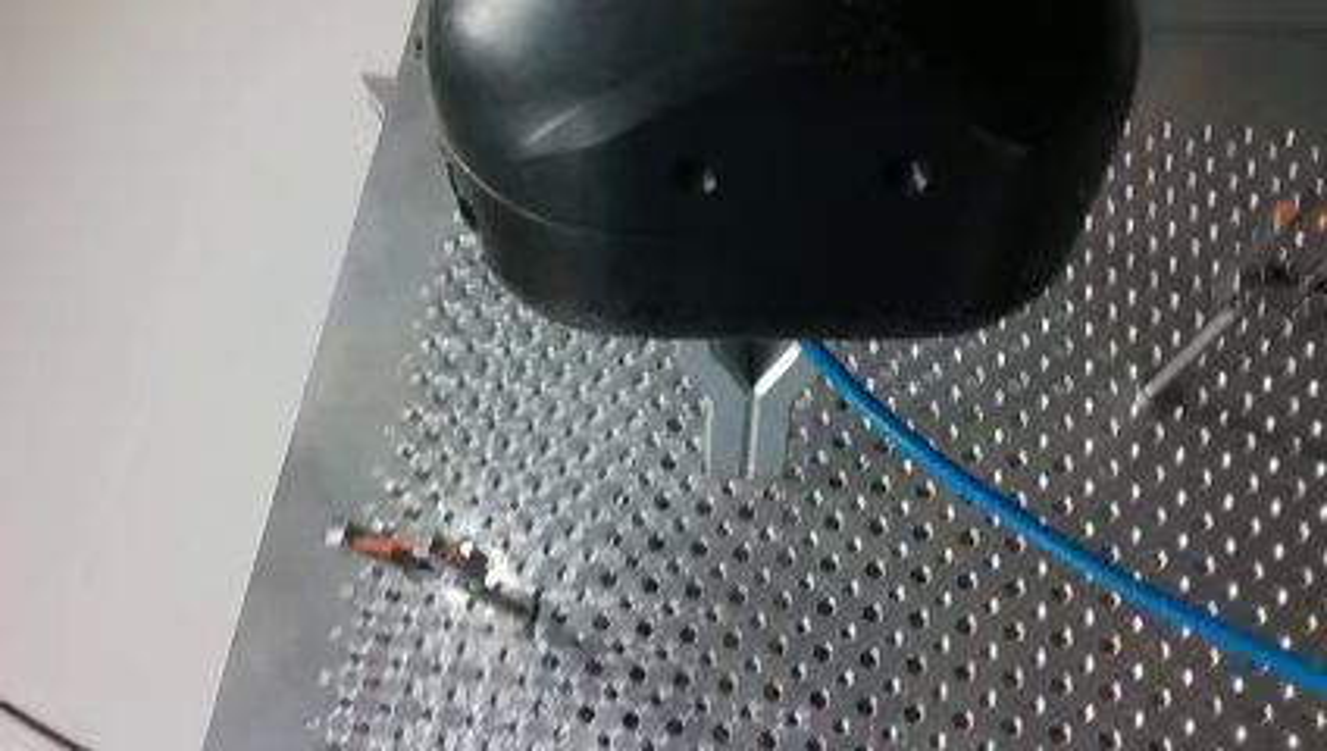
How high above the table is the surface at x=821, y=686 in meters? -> 0.000
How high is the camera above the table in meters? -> 0.434
